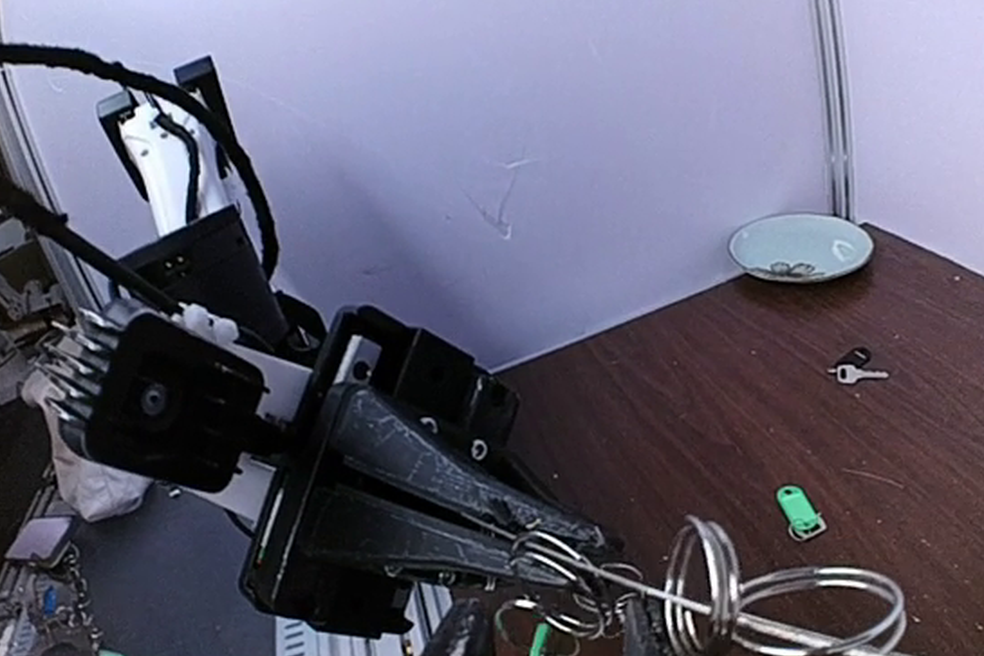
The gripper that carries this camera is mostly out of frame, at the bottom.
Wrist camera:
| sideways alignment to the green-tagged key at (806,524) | 7.8 in to the right |
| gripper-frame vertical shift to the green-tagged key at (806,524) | 9.5 in down |
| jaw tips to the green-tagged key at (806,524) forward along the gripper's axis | 10.1 in |
